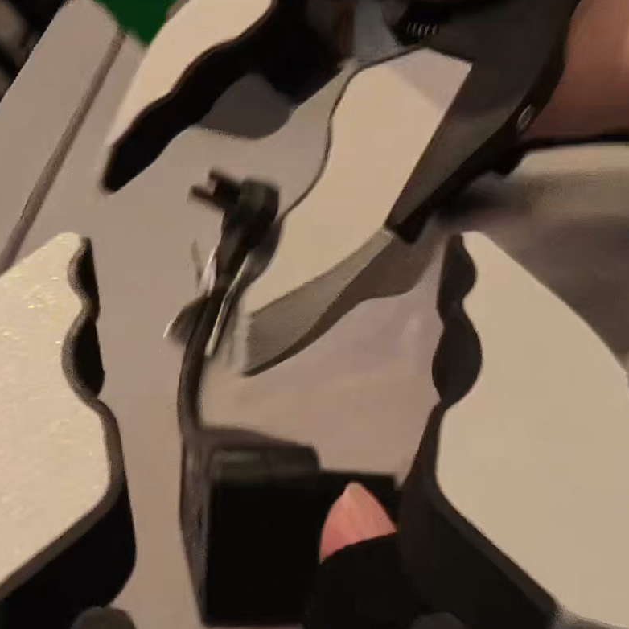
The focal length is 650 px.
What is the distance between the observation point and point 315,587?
0.146m

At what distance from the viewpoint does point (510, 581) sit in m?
0.067

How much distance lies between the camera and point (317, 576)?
147 mm

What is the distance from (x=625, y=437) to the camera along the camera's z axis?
8.4cm

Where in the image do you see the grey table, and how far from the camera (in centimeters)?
(343, 415), 26.5 centimeters

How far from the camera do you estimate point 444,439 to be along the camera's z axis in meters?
0.081

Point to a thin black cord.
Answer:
(217, 306)

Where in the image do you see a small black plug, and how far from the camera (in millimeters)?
(232, 198), 330 millimeters

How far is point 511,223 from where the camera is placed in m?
0.280

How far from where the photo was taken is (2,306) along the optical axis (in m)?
0.099

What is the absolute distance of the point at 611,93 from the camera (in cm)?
18.6

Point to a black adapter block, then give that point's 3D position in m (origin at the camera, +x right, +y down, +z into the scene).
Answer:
(242,532), at (-0.016, 0.047, 0.144)
